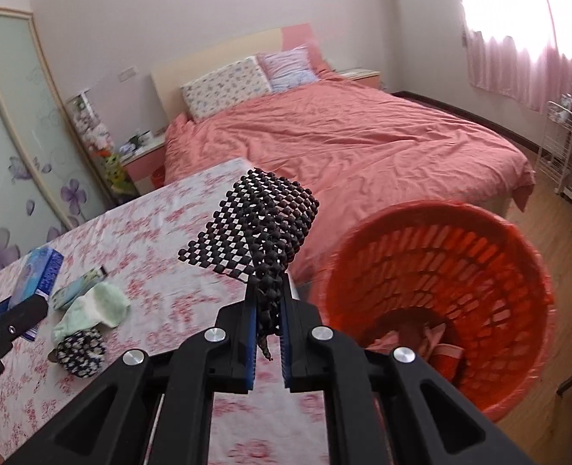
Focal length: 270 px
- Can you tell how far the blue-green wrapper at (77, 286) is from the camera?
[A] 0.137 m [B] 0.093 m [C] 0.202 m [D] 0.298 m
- [D] 0.298 m
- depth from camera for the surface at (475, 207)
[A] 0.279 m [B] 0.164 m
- [A] 0.279 m
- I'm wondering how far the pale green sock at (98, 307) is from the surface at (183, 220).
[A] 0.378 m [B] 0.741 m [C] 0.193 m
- [C] 0.193 m
